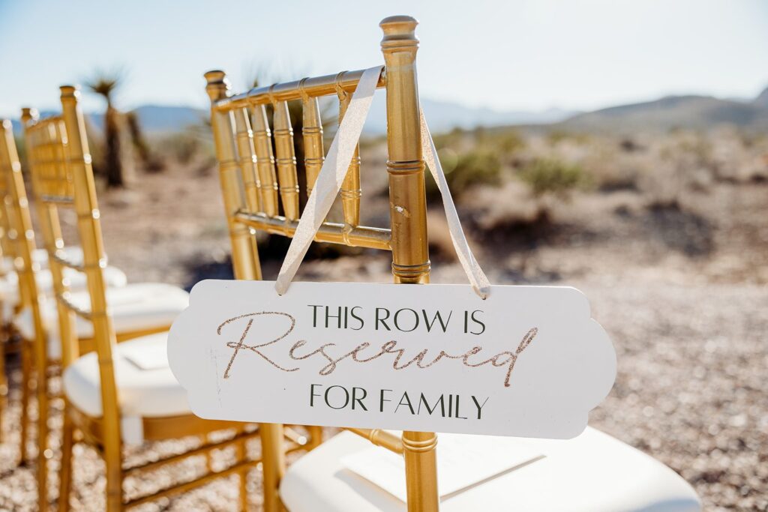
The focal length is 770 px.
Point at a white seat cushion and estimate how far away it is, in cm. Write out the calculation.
Pixel: (121, 312)
Edge pixels: (19, 330), (187, 297)
Apparent span = sqrt((187 - 19)^2 + (330 - 297)^2) = 171 px
Real span: about 31.8 cm
Distance = focal length * real span / apparent span = 770 * 31.8 / 171 = 143.2 cm
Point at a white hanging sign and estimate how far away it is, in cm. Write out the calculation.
Pixel: (392, 357)
Edge pixels: (168, 348), (613, 366)
Apparent span = sqrt((613 - 168)^2 + (366 - 348)^2) = 445 px
Real span: about 35.0 cm
Distance = focal length * real span / apparent span = 770 * 35.0 / 445 = 60.6 cm
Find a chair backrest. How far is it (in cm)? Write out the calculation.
Pixel: (80, 196)
Edge pixels: (61, 88), (110, 429)
Apparent span = sqrt((110 - 61)^2 + (429 - 88)^2) = 345 px
Real span: about 45.4 cm
Distance = focal length * real span / apparent span = 770 * 45.4 / 345 = 101.3 cm
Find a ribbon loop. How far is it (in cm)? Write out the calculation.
Pixel: (337, 177)
Edge pixels: (325, 160), (489, 285)
Apparent span = sqrt((489 - 325)^2 + (285 - 160)^2) = 206 px
Real span: about 16.4 cm
Distance = focal length * real span / apparent span = 770 * 16.4 / 206 = 61.3 cm
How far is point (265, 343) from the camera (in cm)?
62.4
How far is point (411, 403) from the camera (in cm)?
61.1
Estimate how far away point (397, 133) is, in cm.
59.6
